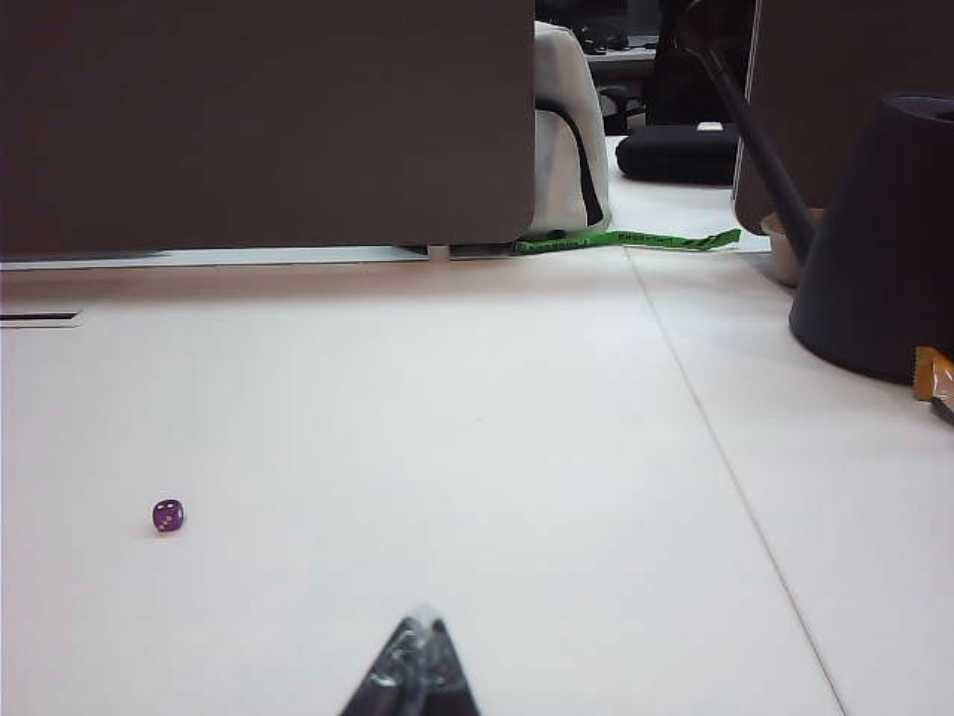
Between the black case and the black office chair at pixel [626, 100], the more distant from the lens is the black office chair.
